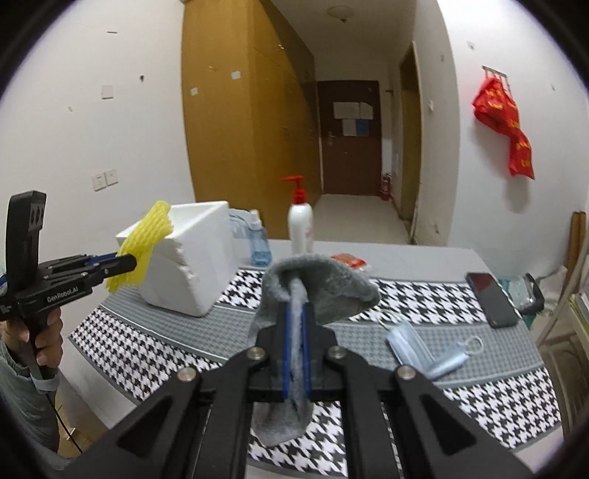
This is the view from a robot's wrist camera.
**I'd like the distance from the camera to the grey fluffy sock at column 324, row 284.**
~13.2 cm

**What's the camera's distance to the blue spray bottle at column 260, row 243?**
~49.4 cm

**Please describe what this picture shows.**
The picture shows a black gripper holding a grey cloth over a table with a black-and-white houndstooth covering, on which there are bottles, a white box-like object and other items, while a second gripper at the left holds a yellow cloth.

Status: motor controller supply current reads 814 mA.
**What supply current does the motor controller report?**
The motor controller reports a supply current of 814 mA.

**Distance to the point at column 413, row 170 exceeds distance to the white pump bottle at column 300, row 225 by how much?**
~194.9 cm

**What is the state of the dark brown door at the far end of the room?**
The dark brown door is shut.

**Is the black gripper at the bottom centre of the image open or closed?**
The gripper is closed on a grey cloth.

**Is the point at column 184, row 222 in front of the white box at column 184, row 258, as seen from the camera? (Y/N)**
N

